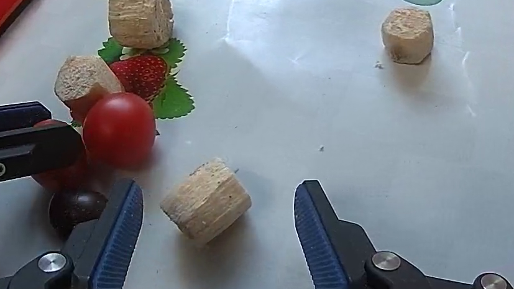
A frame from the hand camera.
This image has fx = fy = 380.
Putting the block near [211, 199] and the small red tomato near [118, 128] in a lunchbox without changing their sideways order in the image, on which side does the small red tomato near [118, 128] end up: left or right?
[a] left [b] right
[a] left

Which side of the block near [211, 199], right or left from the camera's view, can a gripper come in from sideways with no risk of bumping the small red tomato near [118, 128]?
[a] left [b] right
[b] right

